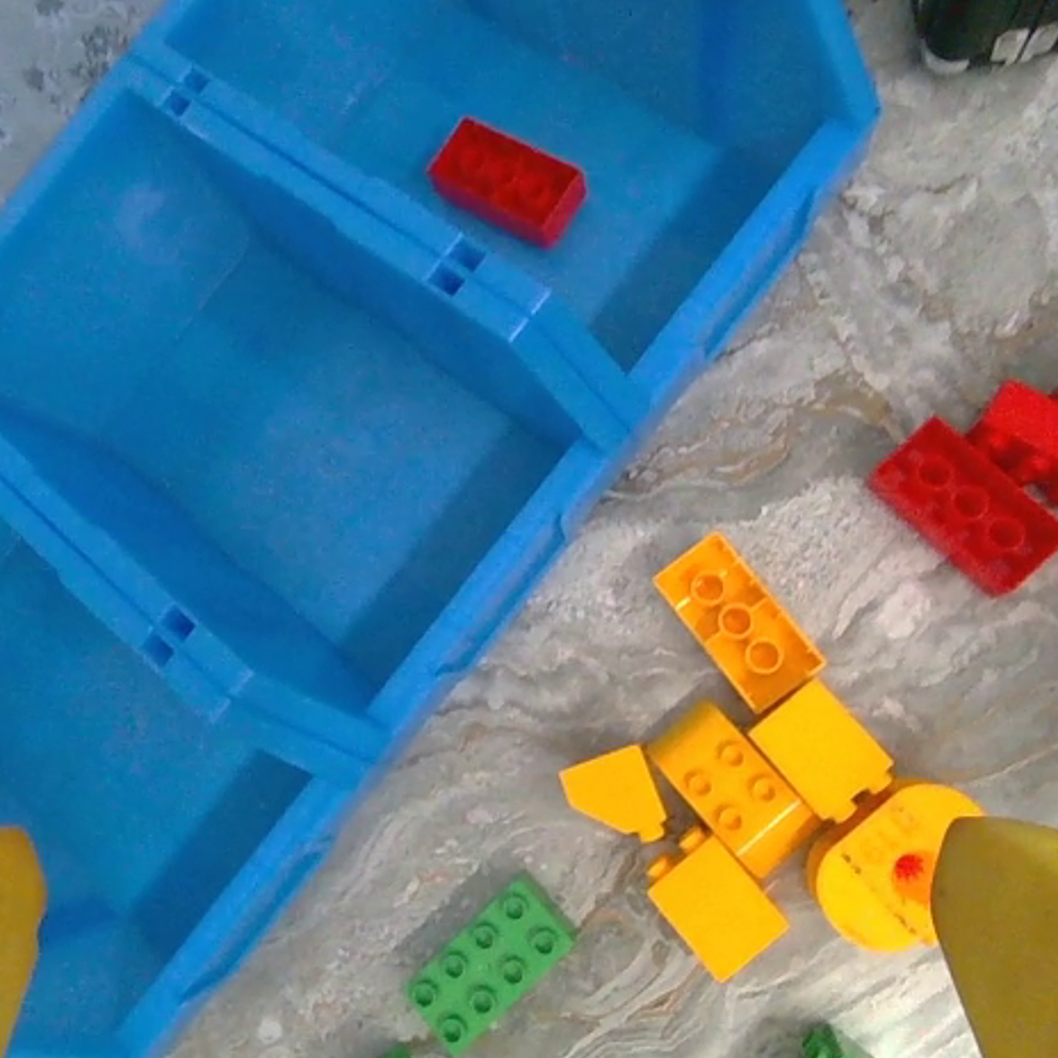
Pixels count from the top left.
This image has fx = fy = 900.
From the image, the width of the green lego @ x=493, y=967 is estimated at 1.3 in.
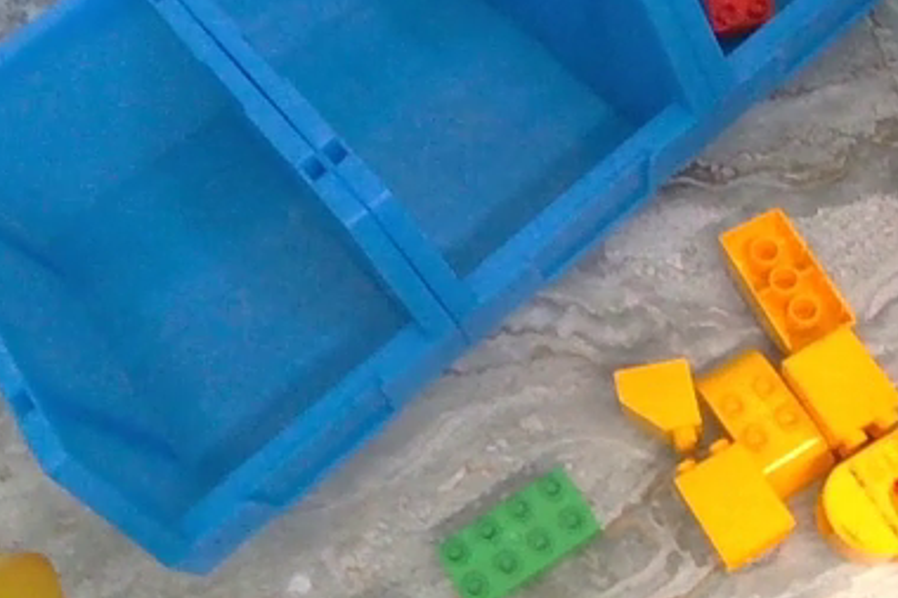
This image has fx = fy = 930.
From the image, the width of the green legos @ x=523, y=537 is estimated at 1.3 in.
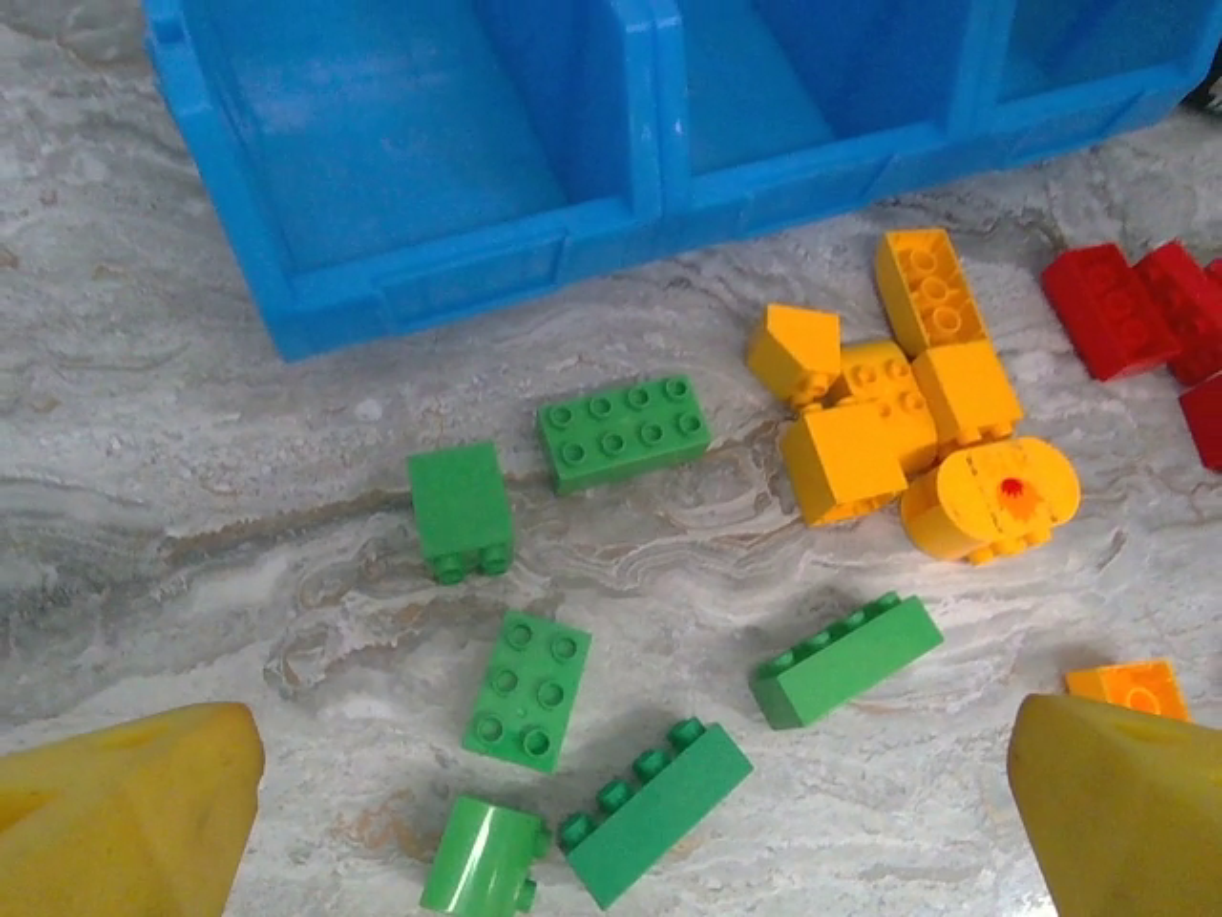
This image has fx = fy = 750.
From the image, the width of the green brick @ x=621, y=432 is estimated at 1.4 in.
